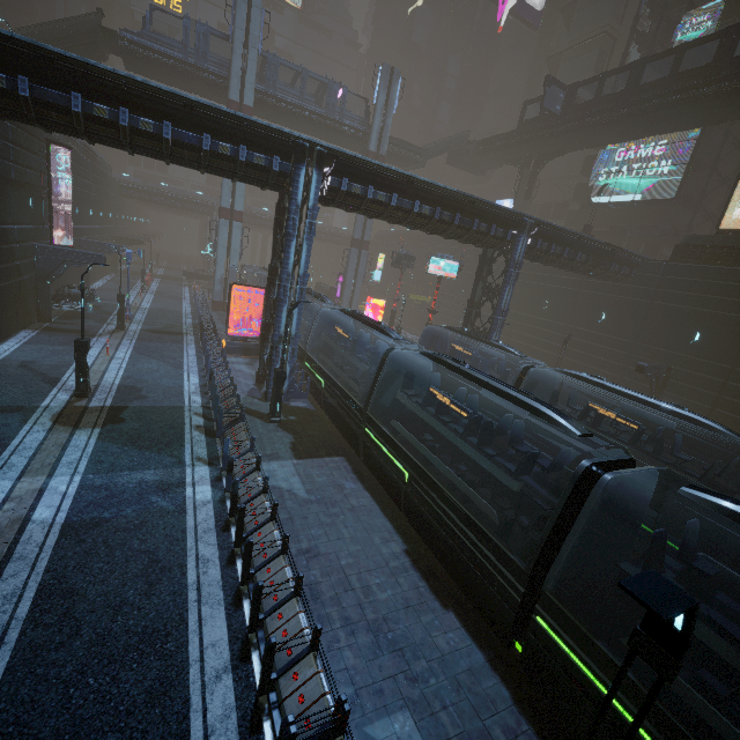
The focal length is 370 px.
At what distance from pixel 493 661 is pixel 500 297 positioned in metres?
19.7

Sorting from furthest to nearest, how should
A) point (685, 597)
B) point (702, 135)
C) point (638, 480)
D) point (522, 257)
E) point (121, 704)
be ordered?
point (702, 135) → point (522, 257) → point (638, 480) → point (121, 704) → point (685, 597)

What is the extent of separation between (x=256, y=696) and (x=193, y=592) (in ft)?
8.76

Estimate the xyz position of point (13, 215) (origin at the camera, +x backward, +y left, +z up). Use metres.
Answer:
(-20.44, 19.70, 8.53)

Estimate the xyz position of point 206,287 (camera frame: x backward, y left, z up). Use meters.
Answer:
(-53.81, 23.80, 12.02)

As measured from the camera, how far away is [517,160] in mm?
43938

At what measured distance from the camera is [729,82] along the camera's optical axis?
24766mm

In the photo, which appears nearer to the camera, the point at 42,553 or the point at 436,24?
the point at 42,553

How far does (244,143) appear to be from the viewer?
1498 cm

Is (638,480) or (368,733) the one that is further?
(638,480)

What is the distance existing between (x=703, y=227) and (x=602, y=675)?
159 ft

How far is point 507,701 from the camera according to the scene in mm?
7352

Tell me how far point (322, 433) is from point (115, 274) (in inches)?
1865

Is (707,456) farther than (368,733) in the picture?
Yes

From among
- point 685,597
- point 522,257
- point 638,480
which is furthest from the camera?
point 522,257

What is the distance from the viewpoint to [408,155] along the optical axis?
4309 cm

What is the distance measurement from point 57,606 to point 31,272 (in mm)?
24005

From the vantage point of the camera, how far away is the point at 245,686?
6.73 m

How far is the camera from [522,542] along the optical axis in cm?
983

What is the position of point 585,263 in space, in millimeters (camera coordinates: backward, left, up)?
(-25812, -15044, 7461)

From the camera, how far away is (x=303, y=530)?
10.8 m

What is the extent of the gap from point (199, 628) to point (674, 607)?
8.25 meters

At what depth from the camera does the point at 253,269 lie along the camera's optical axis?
144 ft
